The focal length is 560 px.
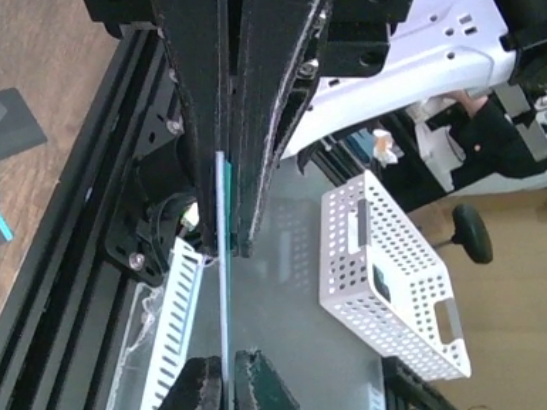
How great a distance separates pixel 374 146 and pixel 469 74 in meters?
0.762

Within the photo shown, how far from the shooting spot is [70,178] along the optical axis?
469 millimetres

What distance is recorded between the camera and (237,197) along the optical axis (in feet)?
0.430

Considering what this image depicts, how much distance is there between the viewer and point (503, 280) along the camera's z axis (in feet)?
8.946

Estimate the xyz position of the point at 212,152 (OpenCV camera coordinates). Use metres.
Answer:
(-0.014, -0.012, 0.130)

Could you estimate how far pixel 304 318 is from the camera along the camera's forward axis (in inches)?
27.27

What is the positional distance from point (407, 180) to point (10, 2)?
45.21 inches

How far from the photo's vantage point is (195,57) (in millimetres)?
132

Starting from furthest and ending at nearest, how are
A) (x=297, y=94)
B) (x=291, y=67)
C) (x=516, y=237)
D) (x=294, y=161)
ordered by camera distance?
(x=516, y=237), (x=294, y=161), (x=297, y=94), (x=291, y=67)

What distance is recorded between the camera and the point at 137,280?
48.3 centimetres

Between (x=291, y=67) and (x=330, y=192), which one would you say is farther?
(x=330, y=192)

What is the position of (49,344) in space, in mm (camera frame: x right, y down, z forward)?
(-162, 100, 391)

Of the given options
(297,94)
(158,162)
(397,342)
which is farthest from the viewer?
(397,342)

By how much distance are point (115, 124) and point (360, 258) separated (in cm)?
36.3

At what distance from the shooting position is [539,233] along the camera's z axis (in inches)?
110.71

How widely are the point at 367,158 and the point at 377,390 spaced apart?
48.4cm

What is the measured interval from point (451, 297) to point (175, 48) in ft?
2.847

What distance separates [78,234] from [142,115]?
17.2 centimetres

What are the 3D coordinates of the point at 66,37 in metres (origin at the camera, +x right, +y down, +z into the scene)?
(-0.206, -0.167, 0.532)

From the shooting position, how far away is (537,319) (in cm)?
252.5

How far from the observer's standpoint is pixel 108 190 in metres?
0.492

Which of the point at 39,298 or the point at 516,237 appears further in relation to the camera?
the point at 516,237

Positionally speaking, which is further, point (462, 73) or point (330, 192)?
point (330, 192)
